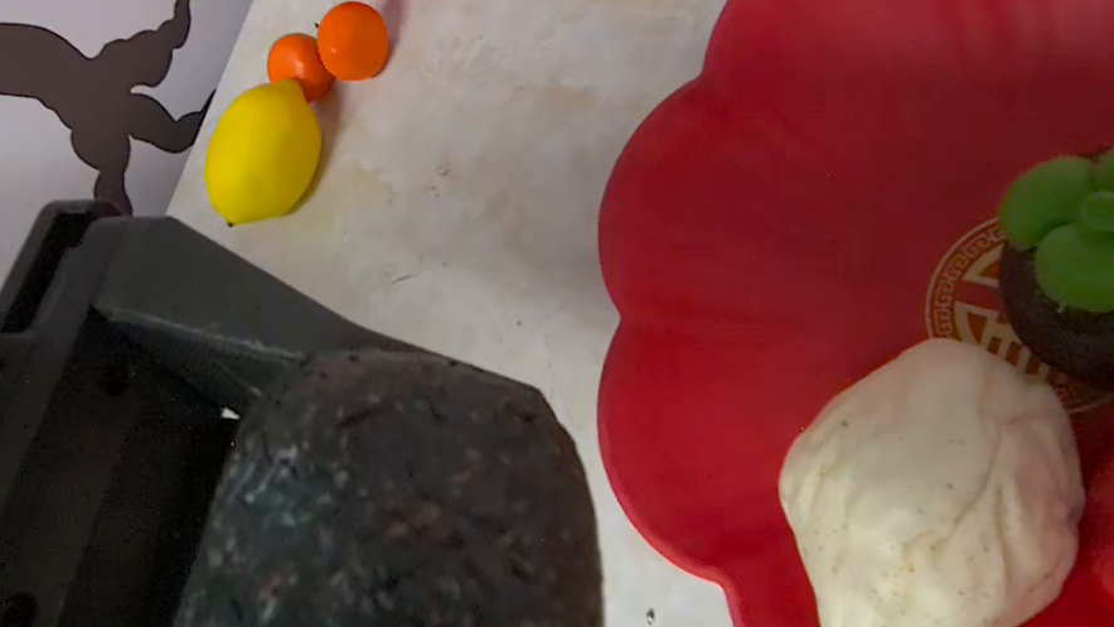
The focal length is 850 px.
Input: To pick up the cream pear at pixel (930, 514), how wide is it across? Tell me briefly.
Output: 7.9 cm wide.
Input: Tell which is farther away: the dark avocado at pixel (401, 565) or the red flower-shaped bowl at pixel (910, 67). Tell me briefly.
Output: Probably the red flower-shaped bowl.
